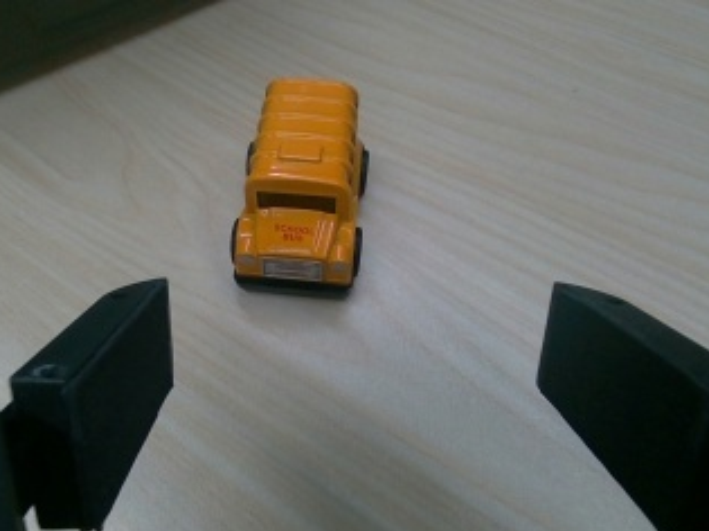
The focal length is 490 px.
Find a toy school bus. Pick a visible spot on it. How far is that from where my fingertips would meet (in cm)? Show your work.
Where the fingertips would meet: at (346, 298), depth ≈ 11.2 cm
Toy school bus: at (300, 187), depth ≈ 13.9 cm
Ahead = object depth - fingertip depth = 13.9 - 11.2 = 2.7 cm
Right of the fingertips ≈ -1.1 cm
Down from the fingertips ≈ -3.0 cm
Straight-line distance = sqrt(ahead^2 + right^2 + down^2) = sqrt(2.7^2 + (-1.1)^2 + (-3.0)^2) = 4.2 cm
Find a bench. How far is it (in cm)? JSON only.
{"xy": [552, 136], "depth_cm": 19.3}
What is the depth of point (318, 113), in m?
0.15
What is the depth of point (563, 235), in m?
0.17
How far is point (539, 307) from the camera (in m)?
0.16
